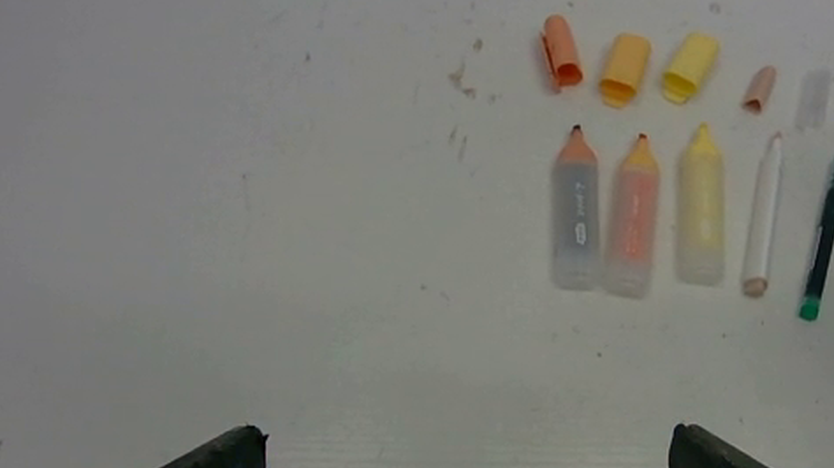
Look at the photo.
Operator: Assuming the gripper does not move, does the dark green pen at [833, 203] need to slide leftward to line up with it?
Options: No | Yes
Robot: Yes
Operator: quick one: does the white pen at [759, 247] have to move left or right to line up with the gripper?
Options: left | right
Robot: left
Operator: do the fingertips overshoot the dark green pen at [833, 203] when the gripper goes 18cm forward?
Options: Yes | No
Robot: No
